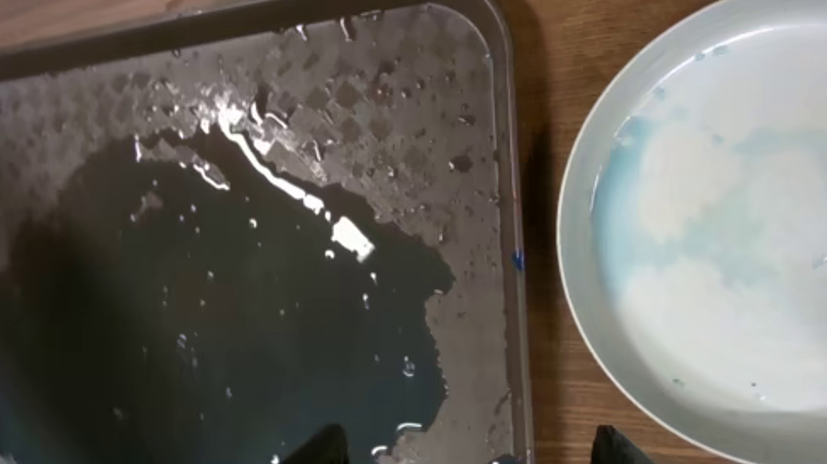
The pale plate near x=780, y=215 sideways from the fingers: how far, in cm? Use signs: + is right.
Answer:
12.8
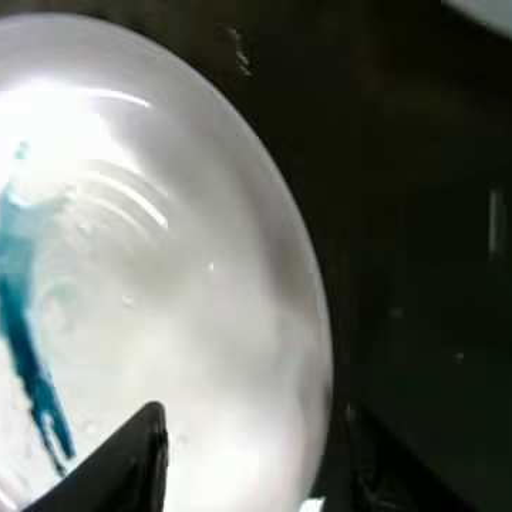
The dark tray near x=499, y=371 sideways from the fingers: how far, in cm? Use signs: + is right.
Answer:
6.1
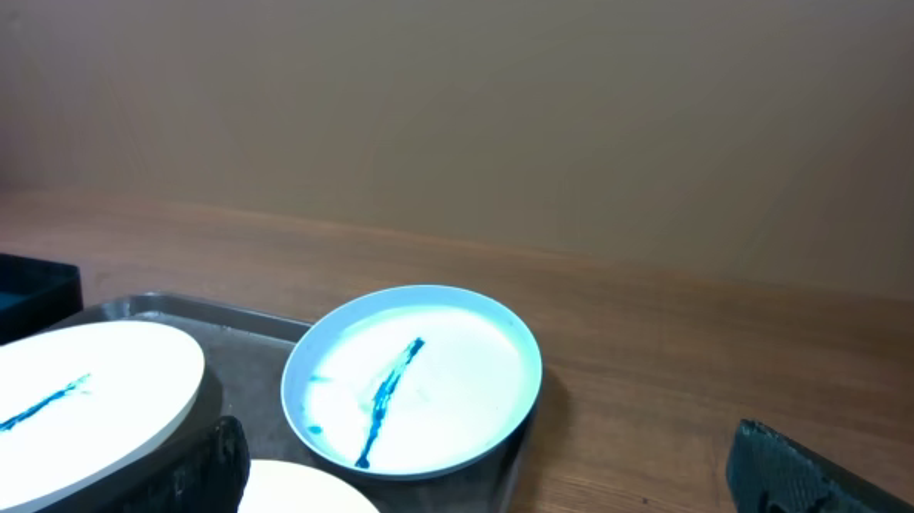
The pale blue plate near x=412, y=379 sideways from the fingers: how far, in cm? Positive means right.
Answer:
-5.8
